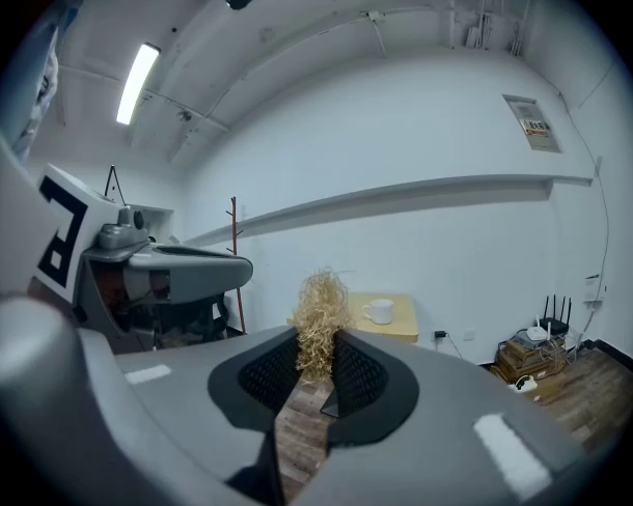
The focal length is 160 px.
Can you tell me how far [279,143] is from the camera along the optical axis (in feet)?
4.369

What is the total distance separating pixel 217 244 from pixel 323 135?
77.55 inches

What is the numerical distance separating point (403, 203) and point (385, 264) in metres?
0.463

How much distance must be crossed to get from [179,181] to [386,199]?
3821 millimetres

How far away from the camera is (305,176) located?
120.1 cm

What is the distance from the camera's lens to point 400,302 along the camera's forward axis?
0.842m

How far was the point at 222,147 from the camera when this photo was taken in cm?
185.4

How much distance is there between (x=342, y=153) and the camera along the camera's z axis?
3.452 ft

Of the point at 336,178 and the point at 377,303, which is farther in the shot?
the point at 336,178

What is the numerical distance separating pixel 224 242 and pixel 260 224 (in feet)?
2.486

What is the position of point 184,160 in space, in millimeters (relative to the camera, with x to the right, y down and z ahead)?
(-2693, -1875, 2326)

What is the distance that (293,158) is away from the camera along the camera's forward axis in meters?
1.260

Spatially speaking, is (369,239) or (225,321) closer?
(369,239)

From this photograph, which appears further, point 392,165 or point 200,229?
point 200,229

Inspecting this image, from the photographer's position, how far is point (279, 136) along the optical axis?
4.384 feet

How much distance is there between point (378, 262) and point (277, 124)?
169.2 centimetres

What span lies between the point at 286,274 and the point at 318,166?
1.001 m

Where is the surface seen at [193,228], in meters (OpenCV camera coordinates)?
(-2.066, -0.403, 2.221)

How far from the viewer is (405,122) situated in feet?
2.713

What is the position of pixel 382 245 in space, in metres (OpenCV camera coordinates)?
(0.481, -0.056, 1.090)

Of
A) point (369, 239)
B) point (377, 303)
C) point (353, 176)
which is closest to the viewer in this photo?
point (377, 303)

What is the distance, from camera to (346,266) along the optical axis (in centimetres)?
121.9

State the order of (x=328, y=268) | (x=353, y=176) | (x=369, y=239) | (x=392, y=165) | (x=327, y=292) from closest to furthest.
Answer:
(x=327, y=292) < (x=392, y=165) < (x=353, y=176) < (x=369, y=239) < (x=328, y=268)
